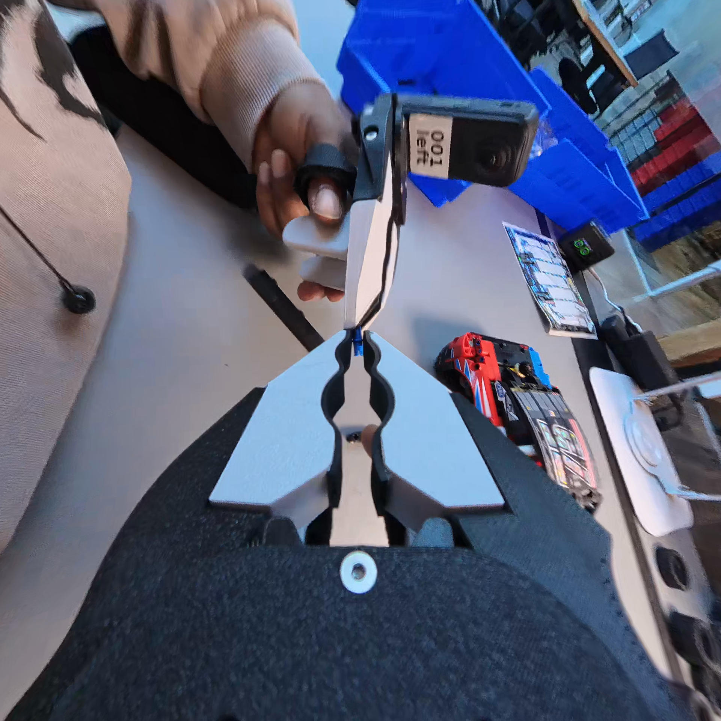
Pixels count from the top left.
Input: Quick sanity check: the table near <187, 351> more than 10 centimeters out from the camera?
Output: yes
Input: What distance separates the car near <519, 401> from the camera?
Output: about 24.5 centimeters
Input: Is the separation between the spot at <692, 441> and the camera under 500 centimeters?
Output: yes
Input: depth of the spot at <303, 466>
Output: about 7.1 centimeters
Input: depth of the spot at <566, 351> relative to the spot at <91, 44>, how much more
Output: about 23.2 centimeters
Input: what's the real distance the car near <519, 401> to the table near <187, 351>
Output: about 24.9 centimeters
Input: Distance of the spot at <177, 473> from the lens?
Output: about 6.9 centimeters
